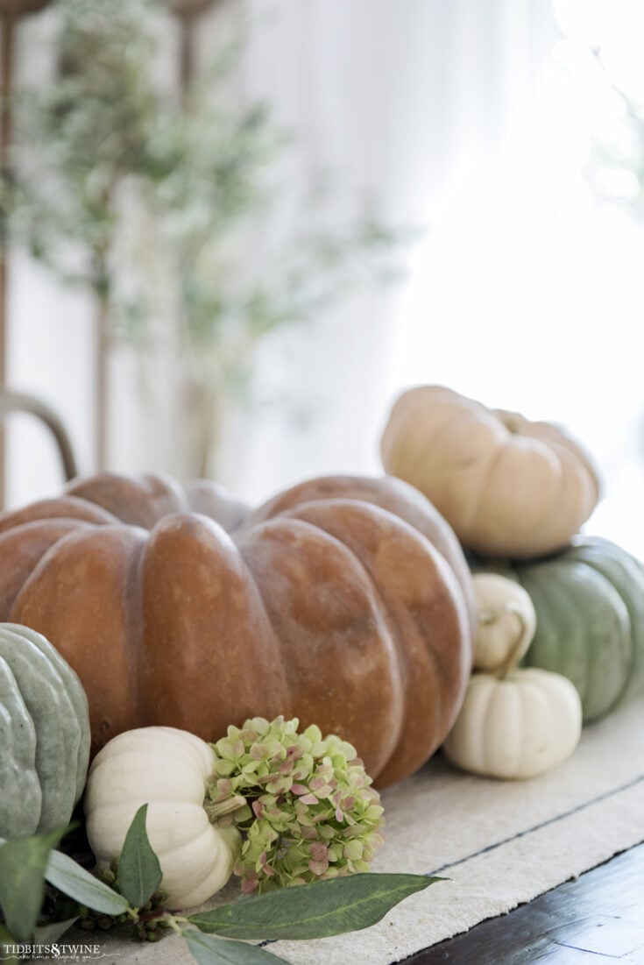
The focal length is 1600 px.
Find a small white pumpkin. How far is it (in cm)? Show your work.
Position in the image: (168, 813)
Edges: (116, 736), (212, 892)
Size in pixels = √((212 − 116)² + (892 − 736)²) = 183 px
True size ≈ 9.1 cm
Distance = focal length × true size / size in pixels = 1600 × 9.1 / 183 = 79.6 cm
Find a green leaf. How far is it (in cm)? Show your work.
Position in the image: (314, 908)
Edges: (192, 924), (442, 879)
Size in pixels = √((442 − 192)² + (924 − 879)²) = 254 px
True size ≈ 11.2 cm
Distance = focal length × true size / size in pixels = 1600 × 11.2 / 254 = 70.6 cm
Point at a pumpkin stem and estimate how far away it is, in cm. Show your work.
Position in the image: (516, 645)
Edges: (503, 679), (520, 607)
Size in pixels = √((520 − 503)² + (679 − 607)²) = 74 px
True size ≈ 4.7 cm
Distance = focal length × true size / size in pixels = 1600 × 4.7 / 74 = 101.6 cm
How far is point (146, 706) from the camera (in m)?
0.862
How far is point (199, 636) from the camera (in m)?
0.852
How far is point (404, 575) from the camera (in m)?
0.913
